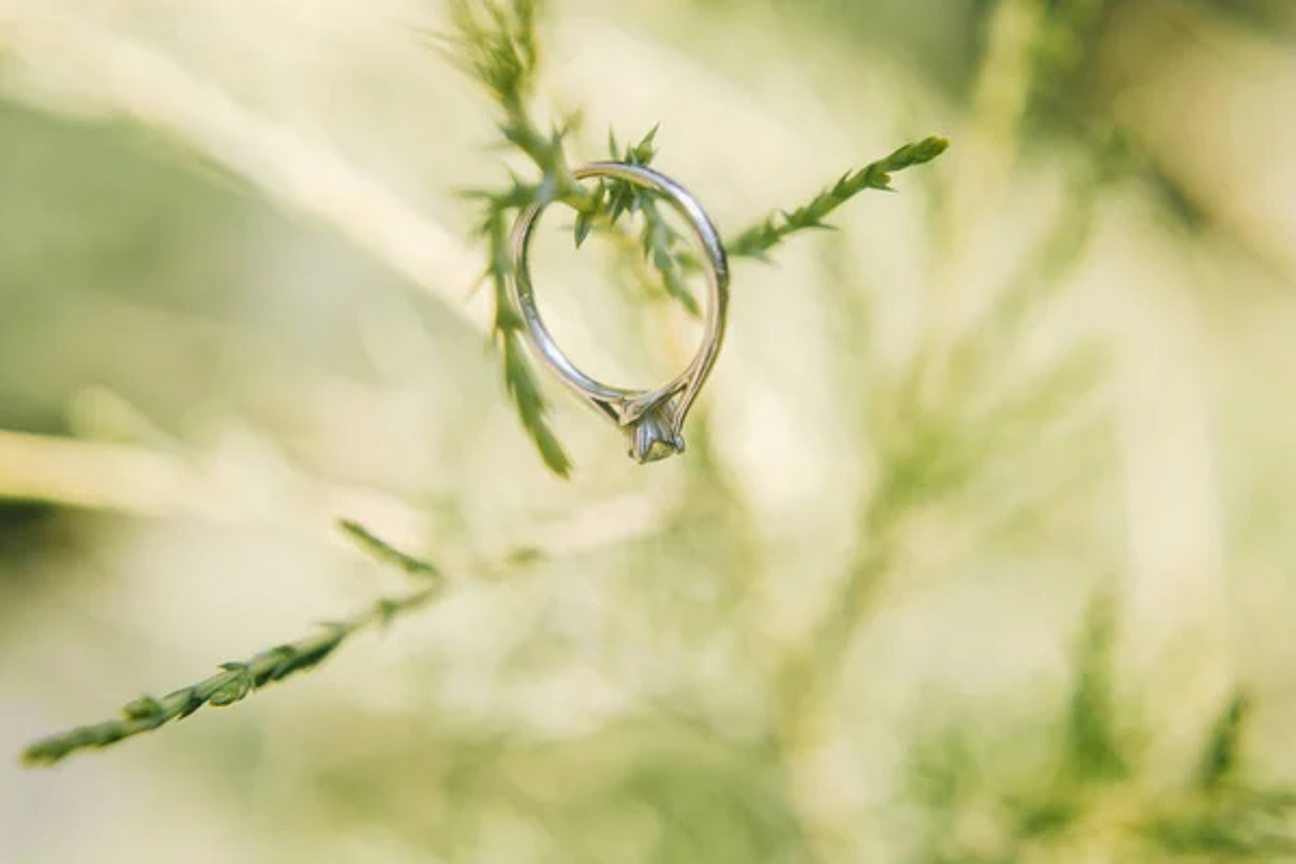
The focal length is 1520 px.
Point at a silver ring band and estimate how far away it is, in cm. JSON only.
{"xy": [618, 402], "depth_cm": 12.4}
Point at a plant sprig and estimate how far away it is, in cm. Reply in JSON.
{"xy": [247, 670], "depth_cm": 11.6}
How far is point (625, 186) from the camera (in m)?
0.12
